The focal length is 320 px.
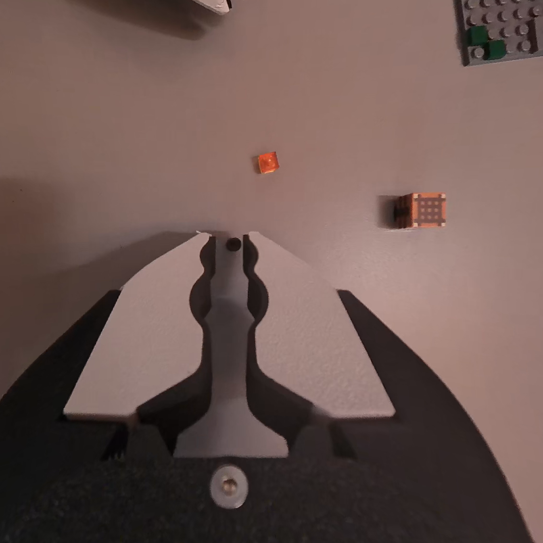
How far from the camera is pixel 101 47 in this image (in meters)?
0.141

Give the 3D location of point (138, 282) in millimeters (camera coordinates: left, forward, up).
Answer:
(41, 94, -3)

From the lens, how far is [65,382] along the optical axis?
2.55 inches

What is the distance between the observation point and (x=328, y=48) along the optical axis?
0.162 metres

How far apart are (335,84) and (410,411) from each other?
0.154 m

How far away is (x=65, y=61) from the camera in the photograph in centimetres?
13.9

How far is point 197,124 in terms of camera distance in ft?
0.501

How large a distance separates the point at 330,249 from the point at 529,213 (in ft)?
0.347

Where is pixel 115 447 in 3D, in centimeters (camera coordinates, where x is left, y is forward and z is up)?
(2.9, 5.8, -3.2)

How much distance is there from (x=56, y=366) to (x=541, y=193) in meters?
0.229

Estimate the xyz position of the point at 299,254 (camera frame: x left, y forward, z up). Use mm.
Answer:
(-12, 167, 9)

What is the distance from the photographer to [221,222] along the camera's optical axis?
15.8cm

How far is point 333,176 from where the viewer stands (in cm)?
16.7

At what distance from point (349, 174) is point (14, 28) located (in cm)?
17.6

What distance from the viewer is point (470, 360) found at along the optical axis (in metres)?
0.187

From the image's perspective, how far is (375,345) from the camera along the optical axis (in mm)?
83
